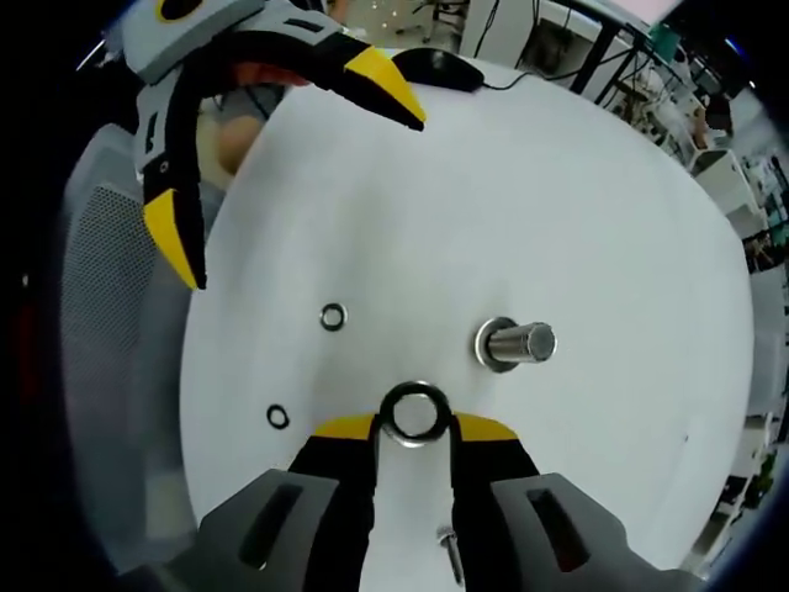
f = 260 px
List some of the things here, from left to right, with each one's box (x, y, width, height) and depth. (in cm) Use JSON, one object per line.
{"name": "metal screw", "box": [473, 317, 84, 57], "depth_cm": 13.6}
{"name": "metal cylinder", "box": [487, 322, 69, 42], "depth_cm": 10.5}

